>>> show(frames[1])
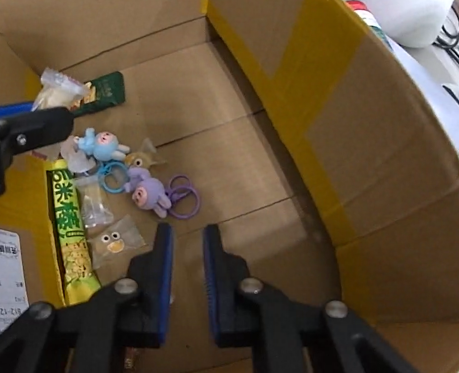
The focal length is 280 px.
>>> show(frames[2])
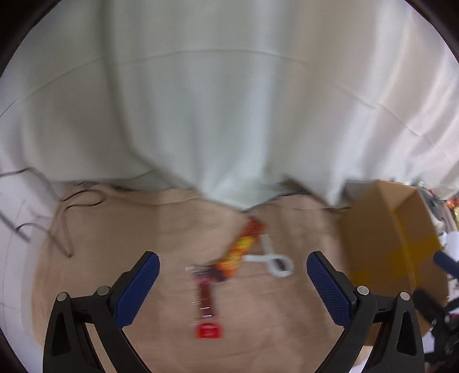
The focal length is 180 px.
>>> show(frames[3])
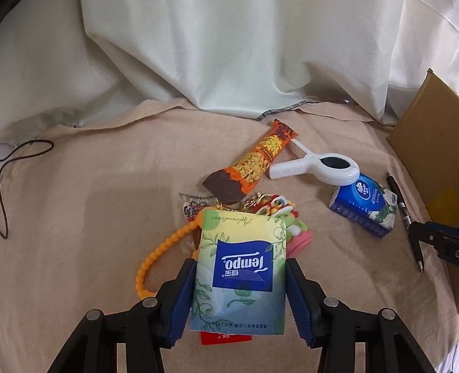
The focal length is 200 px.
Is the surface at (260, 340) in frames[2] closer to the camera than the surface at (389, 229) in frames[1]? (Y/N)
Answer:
N
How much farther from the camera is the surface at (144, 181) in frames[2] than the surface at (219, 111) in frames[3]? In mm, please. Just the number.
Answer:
75
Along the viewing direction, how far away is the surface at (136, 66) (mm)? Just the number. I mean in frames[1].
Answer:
292
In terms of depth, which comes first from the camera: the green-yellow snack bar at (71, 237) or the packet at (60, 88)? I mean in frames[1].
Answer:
packet
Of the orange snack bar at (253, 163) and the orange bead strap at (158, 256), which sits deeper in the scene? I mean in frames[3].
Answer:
orange snack bar
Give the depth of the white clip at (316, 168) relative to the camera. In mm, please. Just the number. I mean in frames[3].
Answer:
185
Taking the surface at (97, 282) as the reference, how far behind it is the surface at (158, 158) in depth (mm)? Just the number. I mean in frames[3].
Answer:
80
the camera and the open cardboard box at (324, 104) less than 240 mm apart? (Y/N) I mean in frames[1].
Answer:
Y
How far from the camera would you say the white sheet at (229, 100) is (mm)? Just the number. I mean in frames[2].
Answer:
214
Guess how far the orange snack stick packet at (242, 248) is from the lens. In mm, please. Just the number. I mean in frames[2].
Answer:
308
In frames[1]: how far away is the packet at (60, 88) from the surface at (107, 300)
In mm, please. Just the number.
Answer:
115
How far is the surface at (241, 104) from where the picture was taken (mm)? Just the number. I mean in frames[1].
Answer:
275
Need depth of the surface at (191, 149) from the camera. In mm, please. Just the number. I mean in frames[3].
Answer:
227
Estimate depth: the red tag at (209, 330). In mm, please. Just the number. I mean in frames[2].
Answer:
233
